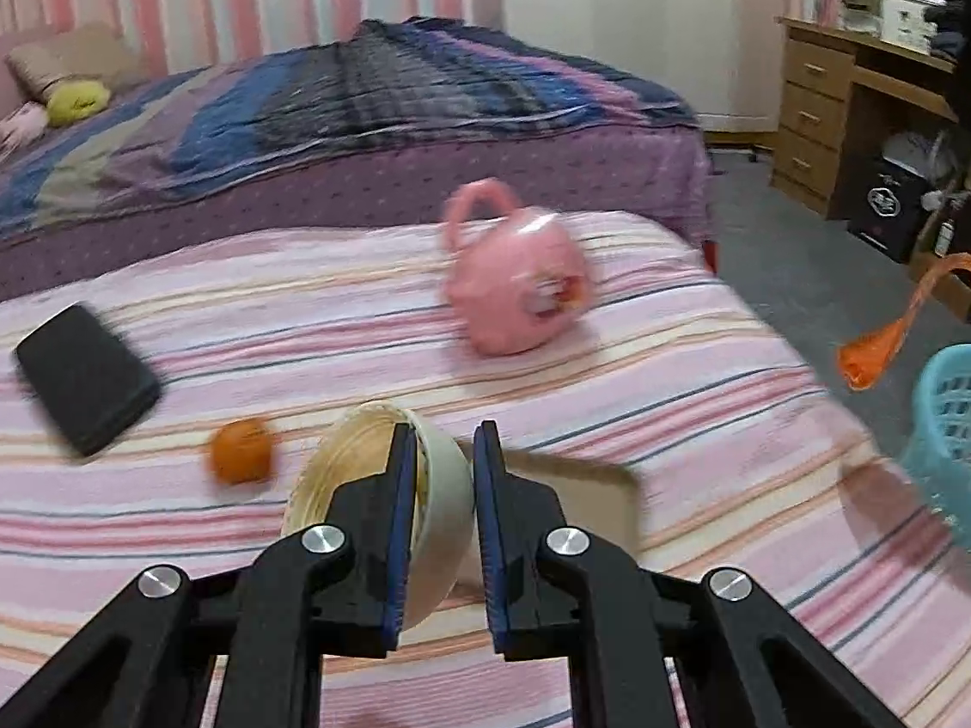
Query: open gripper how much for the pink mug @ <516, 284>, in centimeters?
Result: 8.2 centimeters or so.
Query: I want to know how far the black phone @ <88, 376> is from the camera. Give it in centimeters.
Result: That's 30.0 centimeters.
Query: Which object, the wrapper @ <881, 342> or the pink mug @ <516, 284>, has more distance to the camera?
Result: The pink mug is the more distant one.
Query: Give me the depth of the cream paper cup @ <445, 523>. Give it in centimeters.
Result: About 10.7 centimeters.
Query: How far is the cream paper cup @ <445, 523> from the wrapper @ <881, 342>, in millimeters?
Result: I'd say 204 millimeters.
